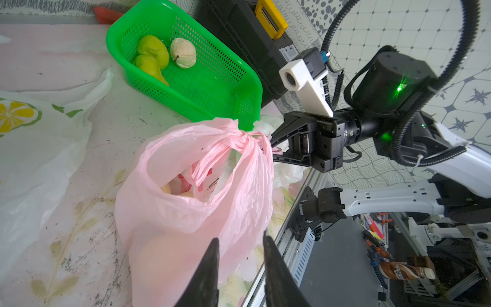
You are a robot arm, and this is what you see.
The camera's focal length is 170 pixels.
Would the white lemon-print bag seen at 45,124 remain out ahead of the end effector after it moves 33 centimeters forward?
A) No
B) Yes
Answer:
A
Is the white lemon-print bag seen at 45,124 on the left or right of the gripper as seen in the photo?
A) right
B) left
Answer:
B
